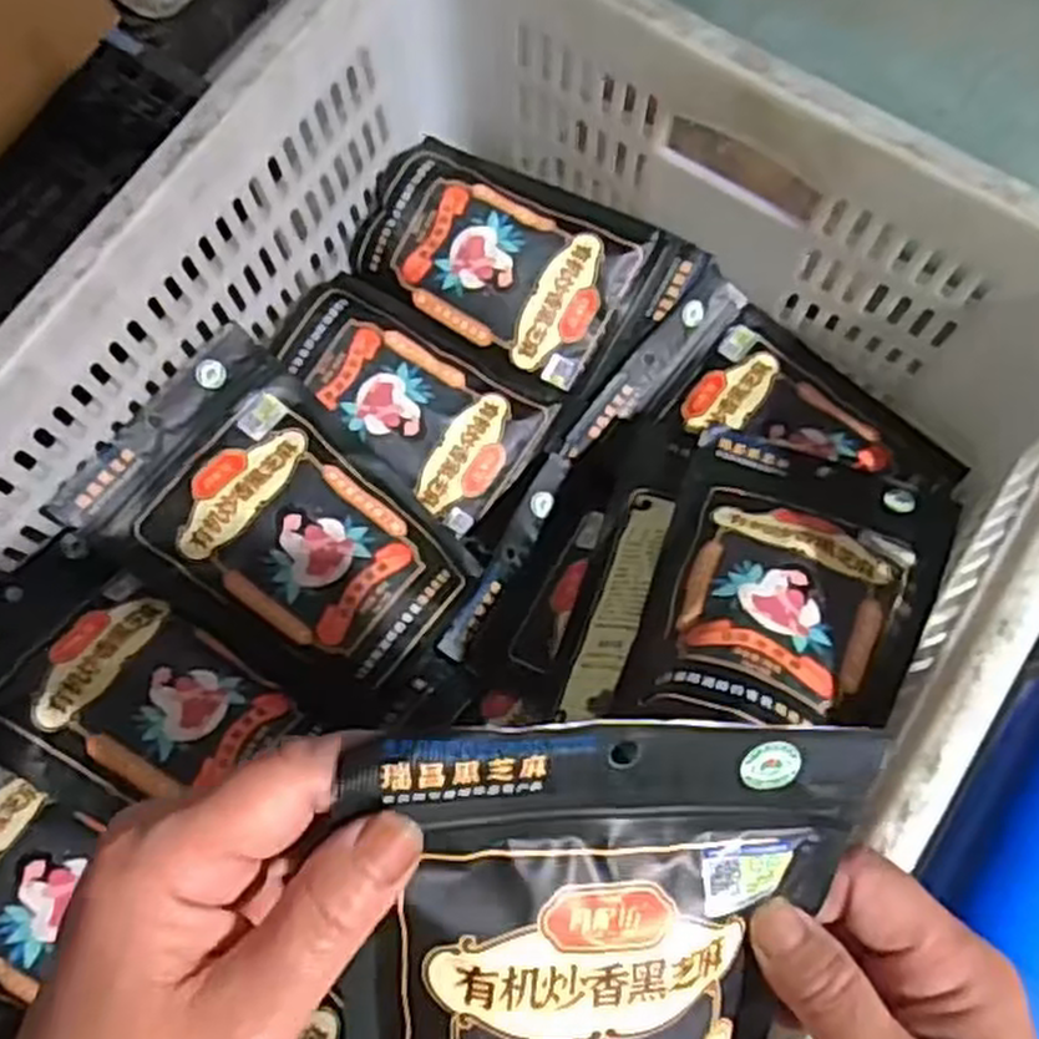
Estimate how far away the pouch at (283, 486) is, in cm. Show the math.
Opposite edges: (142, 405), (409, 659)
True span ≈ 19.6 cm
Span in pixels = √((409 - 142)² + (659 - 405)²) = 369 px
Focal length ≈ 960 px
Distance = focal length · true span / span in pixels = 960 · 19.6 / 369 = 51.0 cm
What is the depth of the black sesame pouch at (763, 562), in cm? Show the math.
Opposite edges: (826, 463), (750, 723)
True span ≈ 13.2 cm
Span in pixels = √((826 - 750)² + (723 - 463)²) = 271 px
Distance = focal length · true span / span in pixels = 960 · 13.2 / 271 = 46.8 cm
